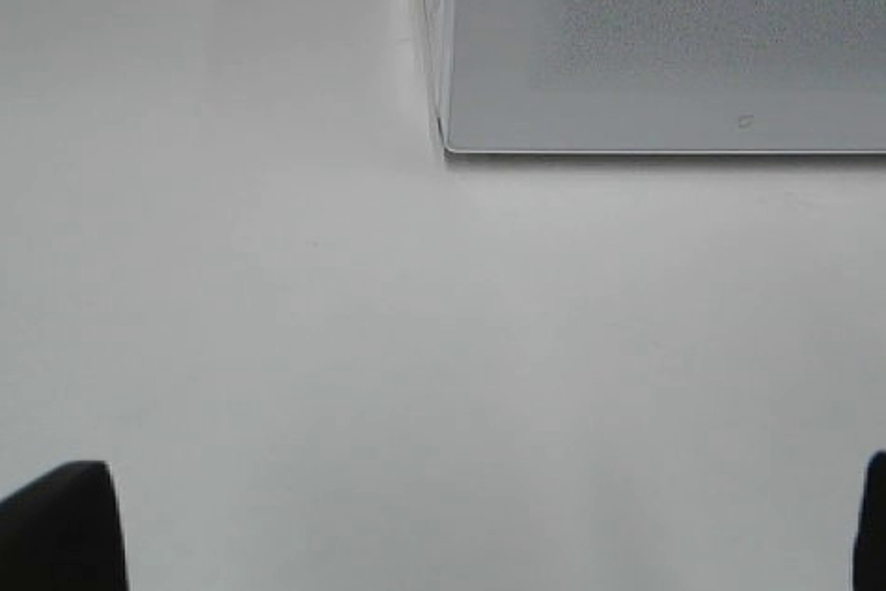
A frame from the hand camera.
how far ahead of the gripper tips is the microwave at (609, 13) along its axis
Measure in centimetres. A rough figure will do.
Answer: 38
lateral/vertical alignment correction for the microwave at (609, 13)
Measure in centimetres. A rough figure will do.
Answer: right 6, up 4
